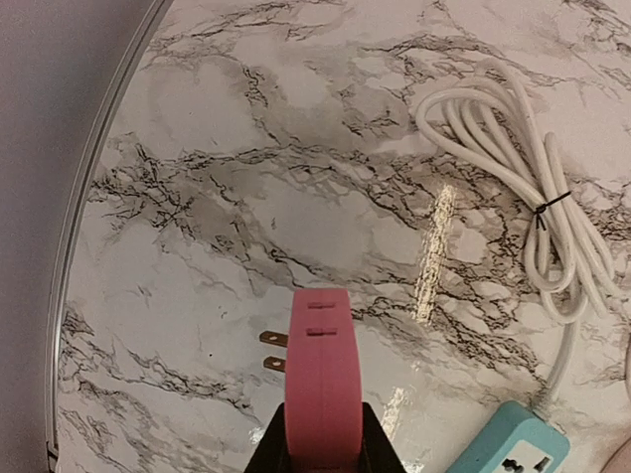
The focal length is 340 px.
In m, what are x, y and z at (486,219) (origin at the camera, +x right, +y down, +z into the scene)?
(0.106, -0.011, 0.189)

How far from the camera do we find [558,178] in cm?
14.9

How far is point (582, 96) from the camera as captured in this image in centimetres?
18.7

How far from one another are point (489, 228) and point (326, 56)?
0.539 feet

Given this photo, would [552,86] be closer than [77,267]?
Yes

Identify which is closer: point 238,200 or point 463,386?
point 463,386

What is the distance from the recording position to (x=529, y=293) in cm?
17.8

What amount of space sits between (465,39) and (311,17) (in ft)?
0.398

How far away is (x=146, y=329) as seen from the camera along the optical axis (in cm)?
21.5

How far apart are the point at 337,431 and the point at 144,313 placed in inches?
7.91

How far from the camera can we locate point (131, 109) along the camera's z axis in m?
0.245

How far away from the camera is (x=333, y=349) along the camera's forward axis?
74mm

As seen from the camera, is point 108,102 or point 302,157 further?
point 108,102

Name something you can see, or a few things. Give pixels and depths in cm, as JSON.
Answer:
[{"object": "pink plug", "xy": [318, 372], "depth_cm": 6.7}]

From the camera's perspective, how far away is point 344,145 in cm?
21.0

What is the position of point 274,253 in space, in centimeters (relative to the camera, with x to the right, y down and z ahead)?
(-2.5, 1.1, 20.7)

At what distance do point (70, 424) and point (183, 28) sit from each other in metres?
0.378

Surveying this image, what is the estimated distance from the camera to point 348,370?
68 mm
